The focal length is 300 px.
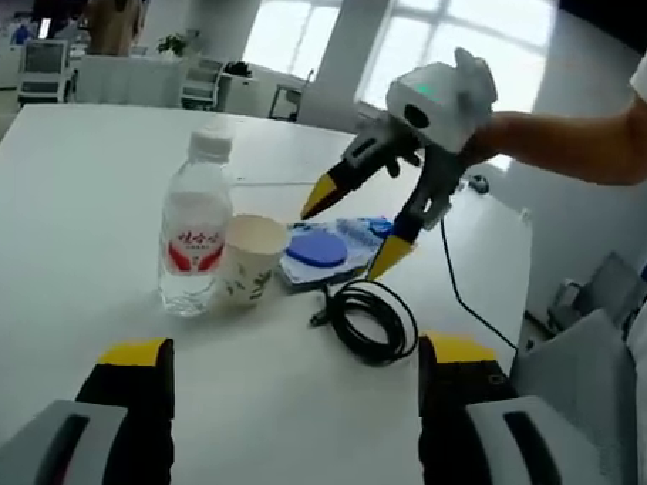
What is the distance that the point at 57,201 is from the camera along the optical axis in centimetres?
29.5

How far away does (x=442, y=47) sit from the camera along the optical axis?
224.7 centimetres

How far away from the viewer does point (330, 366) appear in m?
0.286

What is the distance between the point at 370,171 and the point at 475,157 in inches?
4.72

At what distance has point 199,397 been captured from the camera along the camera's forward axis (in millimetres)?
204

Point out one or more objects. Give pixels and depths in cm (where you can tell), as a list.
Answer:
- coiled black cable [373,312]
- blue-and-white packet [329,251]: 45.1 cm
- white table [61,182]: 32.9 cm
- paper cup [253,259]: 26.8 cm
- clear water bottle [189,221]

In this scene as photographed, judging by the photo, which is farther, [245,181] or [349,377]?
[245,181]

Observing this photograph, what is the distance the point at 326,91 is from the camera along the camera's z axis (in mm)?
3099

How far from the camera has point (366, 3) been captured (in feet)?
8.244

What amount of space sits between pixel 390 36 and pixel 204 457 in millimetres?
3404

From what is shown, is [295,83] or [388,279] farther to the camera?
[295,83]

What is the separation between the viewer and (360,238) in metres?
0.507

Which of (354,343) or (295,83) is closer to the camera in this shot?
(354,343)

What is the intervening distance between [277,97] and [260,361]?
132.52 inches

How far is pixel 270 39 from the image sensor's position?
356.3cm

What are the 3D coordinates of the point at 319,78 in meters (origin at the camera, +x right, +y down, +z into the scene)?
(-0.021, -1.897, 3.124)

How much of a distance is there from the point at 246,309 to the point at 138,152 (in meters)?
0.439

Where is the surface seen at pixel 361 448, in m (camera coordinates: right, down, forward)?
(0.037, 0.180, 0.214)
